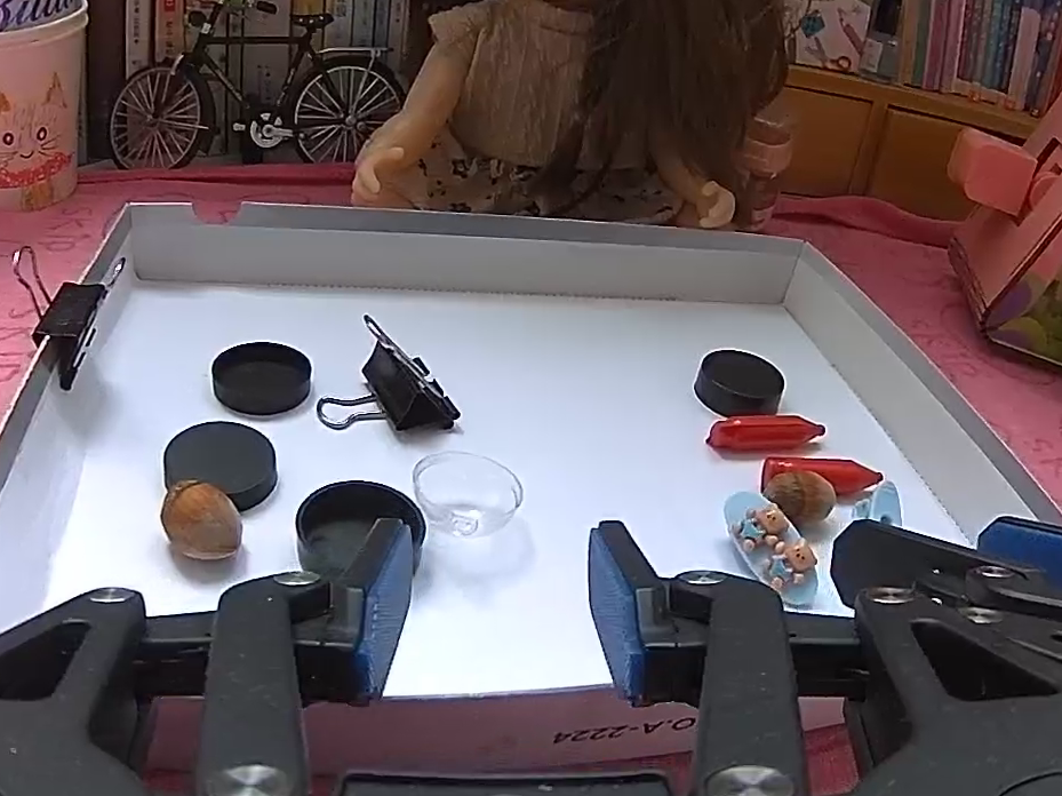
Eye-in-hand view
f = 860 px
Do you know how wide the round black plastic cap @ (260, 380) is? Somewhere near 3.3 centimetres.
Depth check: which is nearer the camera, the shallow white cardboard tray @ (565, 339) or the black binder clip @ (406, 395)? The black binder clip is in front.
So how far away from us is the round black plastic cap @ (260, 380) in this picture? It's roughly 27.3 centimetres from the lens.
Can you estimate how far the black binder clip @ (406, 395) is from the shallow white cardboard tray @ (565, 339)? Estimated: 8.6 centimetres.
